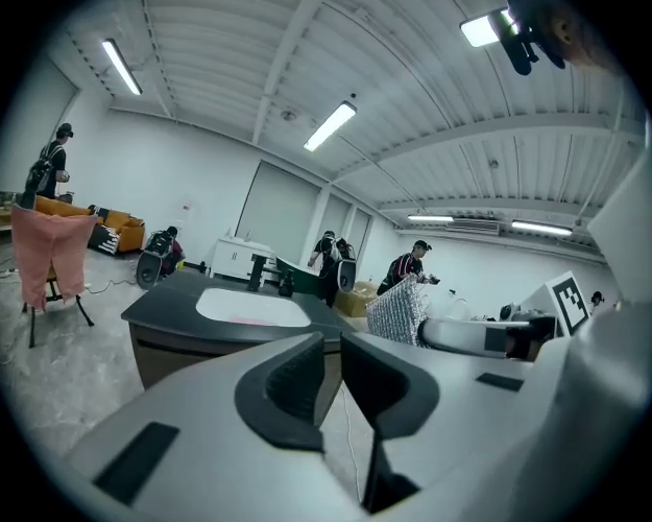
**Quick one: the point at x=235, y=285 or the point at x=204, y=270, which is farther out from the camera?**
the point at x=204, y=270

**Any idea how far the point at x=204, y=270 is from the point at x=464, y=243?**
608 cm

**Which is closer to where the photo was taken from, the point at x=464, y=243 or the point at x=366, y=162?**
the point at x=366, y=162

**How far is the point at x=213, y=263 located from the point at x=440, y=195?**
448 cm

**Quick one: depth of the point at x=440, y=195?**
264 cm

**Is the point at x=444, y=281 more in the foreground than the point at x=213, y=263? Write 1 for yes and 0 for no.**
0

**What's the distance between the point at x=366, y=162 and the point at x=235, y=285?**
280 cm

